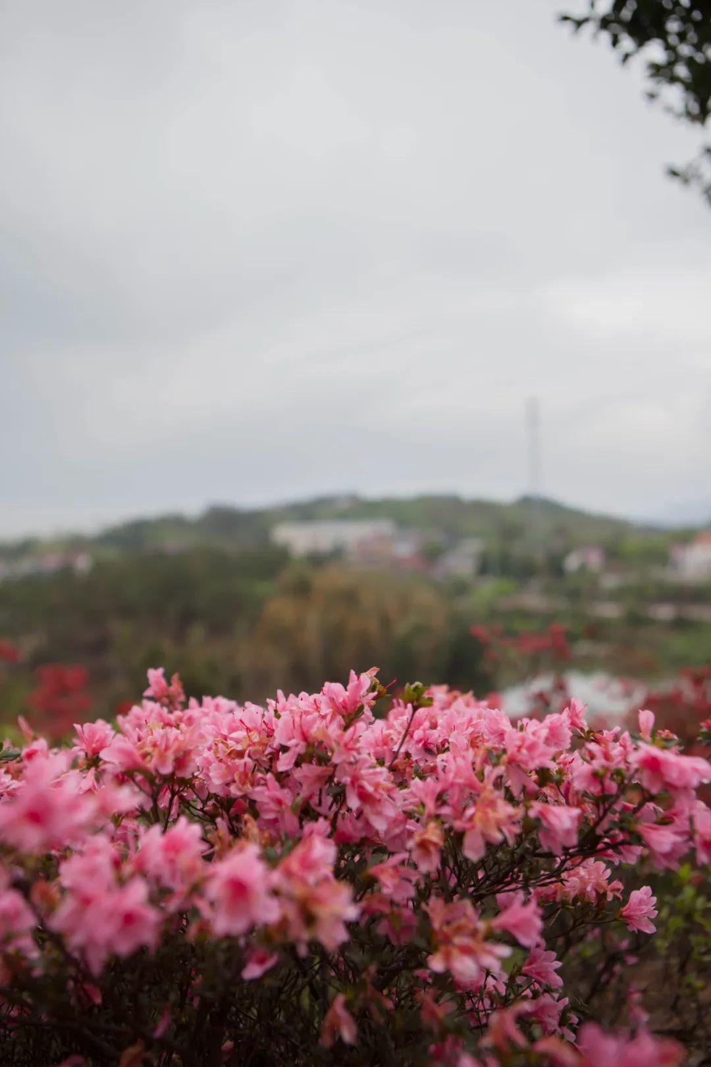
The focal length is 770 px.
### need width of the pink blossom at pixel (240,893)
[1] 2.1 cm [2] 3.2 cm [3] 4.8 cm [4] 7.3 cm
3

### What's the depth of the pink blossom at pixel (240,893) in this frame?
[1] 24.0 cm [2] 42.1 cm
2

